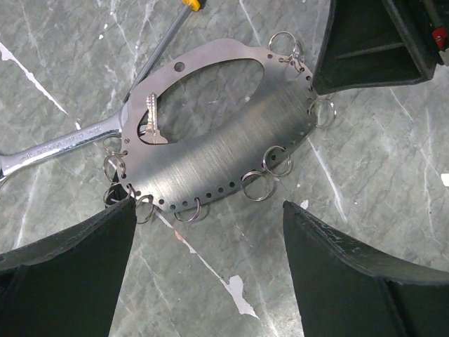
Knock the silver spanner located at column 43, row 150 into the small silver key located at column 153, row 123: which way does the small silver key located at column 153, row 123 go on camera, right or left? right
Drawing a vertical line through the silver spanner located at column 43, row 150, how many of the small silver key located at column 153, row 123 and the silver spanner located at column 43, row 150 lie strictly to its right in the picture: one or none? one
